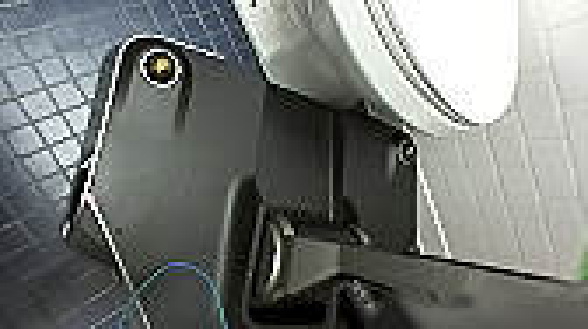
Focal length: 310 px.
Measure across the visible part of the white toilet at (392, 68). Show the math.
True size: about 55.4 cm
Endpoints: (264, 68), (516, 68)
Size in pixels = 516 - 264 = 252 px
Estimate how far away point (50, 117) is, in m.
0.604
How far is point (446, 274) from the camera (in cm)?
25.3
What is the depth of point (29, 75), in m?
0.590
